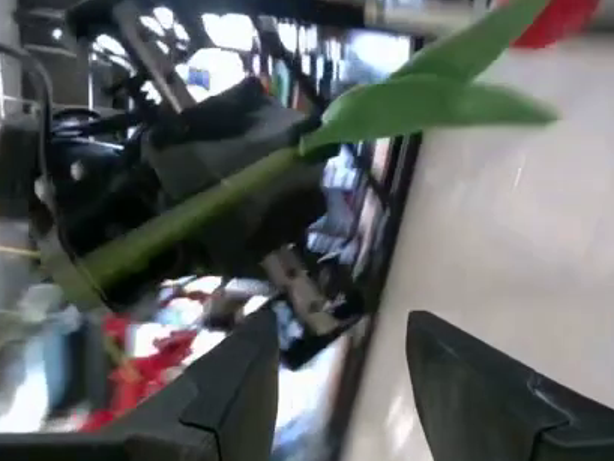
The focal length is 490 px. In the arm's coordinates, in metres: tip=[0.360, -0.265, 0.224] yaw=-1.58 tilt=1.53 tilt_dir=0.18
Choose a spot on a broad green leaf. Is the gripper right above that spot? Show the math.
Broad green leaf: at (401, 105)
Where the gripper would land: right of the image
Error right in the image ~ 0.037 m (as if seen from straight overhead; perspective puts the point's pixel left of the landing spot)
Error up in the image ~ 0.076 m
Image right, in the arm's axes = (cos(yaw), sin(yaw)) = (cos(-1.58), sin(-1.58)) = (-0.009, -1.000)
Image up, in the arm's axes = (-sin(yaw), cos(yaw)) = (1.000, -0.009)
Move = error right * image right + error up * image up = 0.037 * (-0.009, -1.000) + 0.076 * (1.000, -0.009) = (0.076, -0.038) m
New position = tip + move = (0.360, -0.265) + (0.076, -0.038) = (0.436, -0.303) m
Distance to move = sqrt(0.076**2 + (-0.038)**2) = 0.085 m
Lined up (within 0.02 m)? 0.085 >= 0.02, so no
